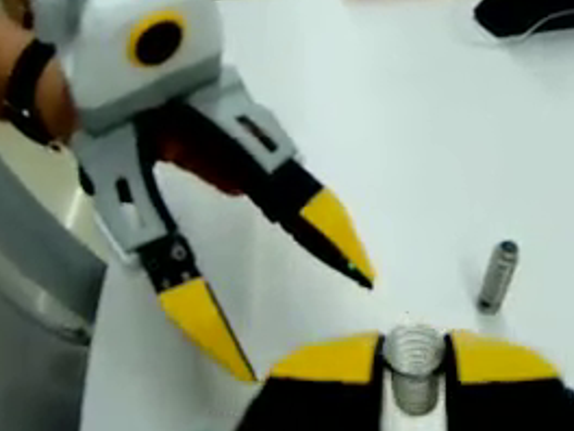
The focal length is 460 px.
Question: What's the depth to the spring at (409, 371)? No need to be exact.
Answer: Roughly 12 cm from the viewpoint.

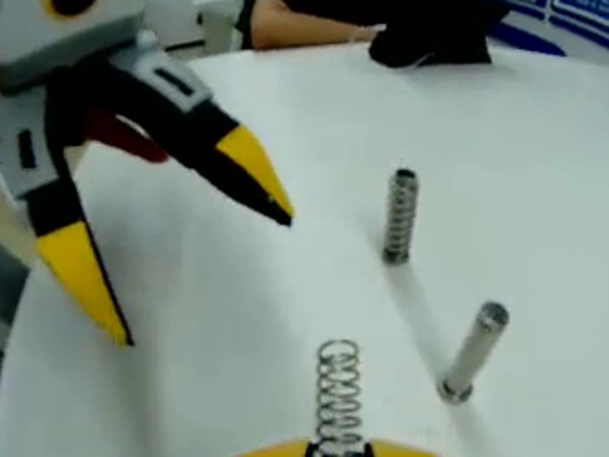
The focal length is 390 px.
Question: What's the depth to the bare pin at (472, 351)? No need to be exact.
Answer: Roughly 13 cm from the viewpoint.

